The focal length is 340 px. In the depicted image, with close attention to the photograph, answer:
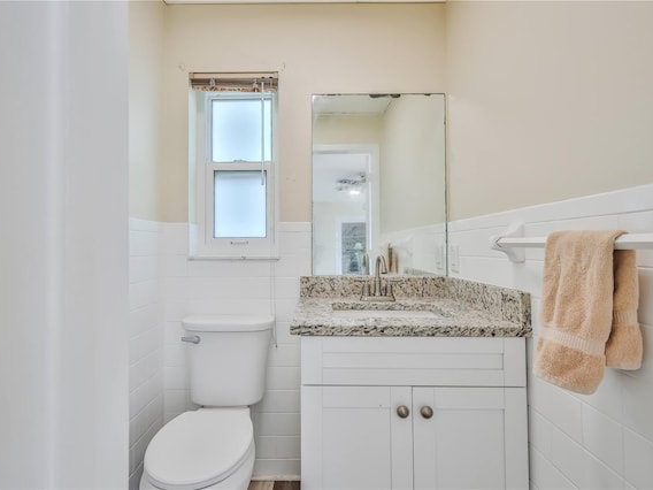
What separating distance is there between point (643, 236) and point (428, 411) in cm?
77

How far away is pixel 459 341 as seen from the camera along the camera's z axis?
3.62ft

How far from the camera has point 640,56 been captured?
690mm

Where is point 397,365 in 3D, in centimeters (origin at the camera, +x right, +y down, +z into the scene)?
(23, 39, 111)

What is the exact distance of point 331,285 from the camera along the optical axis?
5.66 feet

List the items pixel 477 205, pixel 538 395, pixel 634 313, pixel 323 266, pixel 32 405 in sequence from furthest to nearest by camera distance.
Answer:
pixel 323 266, pixel 477 205, pixel 538 395, pixel 634 313, pixel 32 405

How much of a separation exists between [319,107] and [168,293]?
3.96 feet

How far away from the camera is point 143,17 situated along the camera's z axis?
1542mm

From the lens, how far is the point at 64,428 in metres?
0.23

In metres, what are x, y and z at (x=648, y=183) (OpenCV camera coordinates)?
(0.65, -0.12, 0.68)

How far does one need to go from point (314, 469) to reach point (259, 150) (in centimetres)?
145

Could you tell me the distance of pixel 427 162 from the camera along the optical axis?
1742mm

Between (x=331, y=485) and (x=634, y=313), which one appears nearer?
(x=634, y=313)

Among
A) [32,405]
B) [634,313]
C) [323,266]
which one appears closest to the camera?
[32,405]

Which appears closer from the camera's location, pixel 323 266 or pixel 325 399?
pixel 325 399

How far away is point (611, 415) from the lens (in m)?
0.77

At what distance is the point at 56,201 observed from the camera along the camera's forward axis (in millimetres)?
228

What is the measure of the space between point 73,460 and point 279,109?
1.73 meters

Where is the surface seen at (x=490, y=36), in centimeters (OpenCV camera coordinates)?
(61, -78, 127)

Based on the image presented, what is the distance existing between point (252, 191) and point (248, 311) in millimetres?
619

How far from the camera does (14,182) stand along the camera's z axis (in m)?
0.22

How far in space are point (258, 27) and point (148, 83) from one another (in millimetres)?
612

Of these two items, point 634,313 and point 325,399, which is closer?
point 634,313
